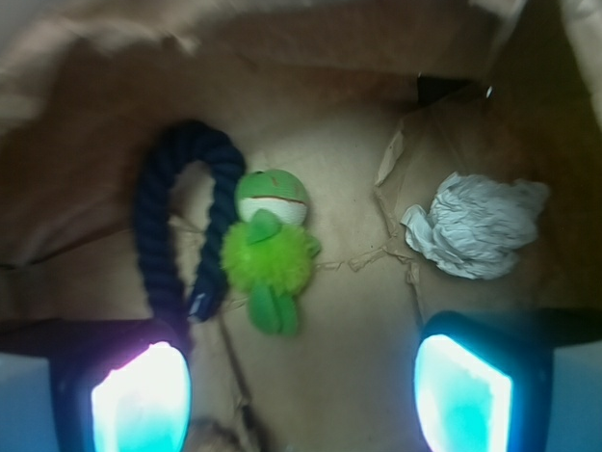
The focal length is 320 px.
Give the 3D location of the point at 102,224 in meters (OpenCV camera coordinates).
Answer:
(-0.101, -0.001, 0.155)

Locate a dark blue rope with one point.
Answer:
(167, 234)

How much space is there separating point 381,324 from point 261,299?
0.065 meters

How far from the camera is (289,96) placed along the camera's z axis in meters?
0.151

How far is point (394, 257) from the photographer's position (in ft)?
0.545

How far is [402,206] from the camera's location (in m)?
0.164

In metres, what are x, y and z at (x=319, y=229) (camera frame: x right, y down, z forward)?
(0.010, 0.002, 0.168)

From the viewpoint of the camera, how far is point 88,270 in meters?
0.160

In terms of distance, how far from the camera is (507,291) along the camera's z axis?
159 millimetres

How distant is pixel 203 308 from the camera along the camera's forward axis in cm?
14.8

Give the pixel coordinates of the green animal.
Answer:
(267,254)

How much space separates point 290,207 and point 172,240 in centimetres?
6.7

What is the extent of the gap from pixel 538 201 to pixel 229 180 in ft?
0.457

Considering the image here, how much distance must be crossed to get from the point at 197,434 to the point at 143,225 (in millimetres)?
107

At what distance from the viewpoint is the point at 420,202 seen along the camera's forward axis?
0.161 m

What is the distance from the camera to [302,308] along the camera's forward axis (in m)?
0.164
